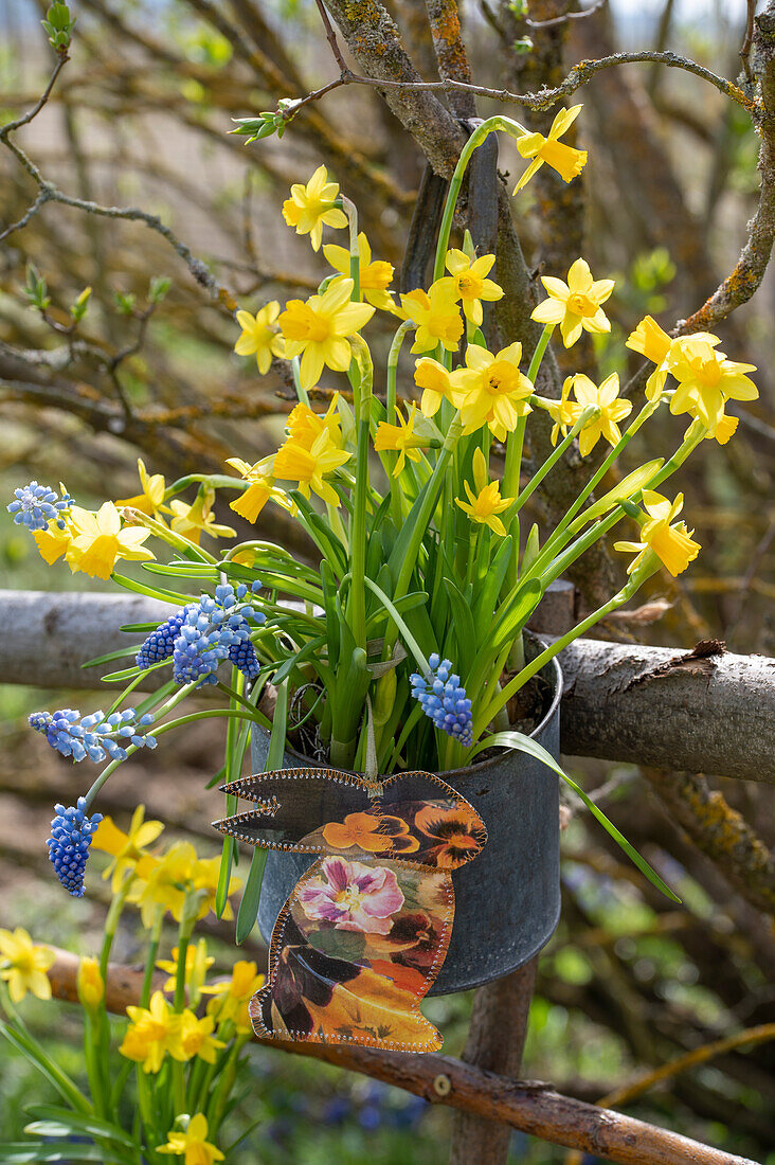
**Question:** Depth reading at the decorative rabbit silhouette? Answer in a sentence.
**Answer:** Its depth is about 62cm.

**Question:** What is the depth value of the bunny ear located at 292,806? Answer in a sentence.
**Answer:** It's roughly 62cm from the lens.

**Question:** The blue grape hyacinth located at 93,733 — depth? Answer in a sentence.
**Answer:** Its depth is about 59cm.

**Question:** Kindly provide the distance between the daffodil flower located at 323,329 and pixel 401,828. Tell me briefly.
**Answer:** 23cm

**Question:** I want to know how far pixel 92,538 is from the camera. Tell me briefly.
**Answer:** Close to 62cm.

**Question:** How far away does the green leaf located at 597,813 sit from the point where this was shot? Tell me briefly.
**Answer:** 61cm or so.

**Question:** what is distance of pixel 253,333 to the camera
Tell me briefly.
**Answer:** 68cm or so.

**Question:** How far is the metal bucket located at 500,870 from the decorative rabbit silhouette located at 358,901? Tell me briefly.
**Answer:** Looks like 8cm.

